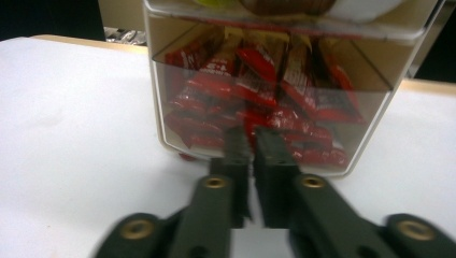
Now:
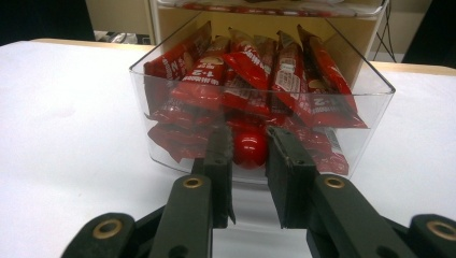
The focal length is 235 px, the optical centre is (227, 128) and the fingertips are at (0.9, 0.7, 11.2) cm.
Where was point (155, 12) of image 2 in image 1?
[145, 19]
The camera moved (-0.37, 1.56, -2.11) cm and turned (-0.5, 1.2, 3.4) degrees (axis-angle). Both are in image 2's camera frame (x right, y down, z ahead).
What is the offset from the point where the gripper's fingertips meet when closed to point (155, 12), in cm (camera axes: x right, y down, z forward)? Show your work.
Same point in image 1: (145, 19)
Lens distortion: small
With the camera's turn undone = (145, 19) rotated by (0.5, -1.2, -3.4) degrees = (133, 21)
Parallax in x = 133 - 155 = -22 px
Pixels from centre = 133 - 227 = -94 px
Depth = (focal length * move right - pixels from centre * move ahead) / parallax = (235 * (-0.37) - (-94) * (-2.11)) / (-22) = (-86.95 - 198.34) / (-22) = -285.29 / (-22) = 13.0 cm
Right of the camera = (x - centre x) * depth / focal length = (155 - 227) * 13.0 / 235 = -4.0 cm
Down from the camera = (y - centre y) * depth / focal length = (12 - 128) * 13.0 / 235 = -6.4 cm
Offset = (right, down, depth) - fingertips = (-4.0, -6.4, 13.0) - (0.9, 0.7, 11.2) = (-4.9, -7.1, 1.8) cm
Would closing now pinch that exact spot? no
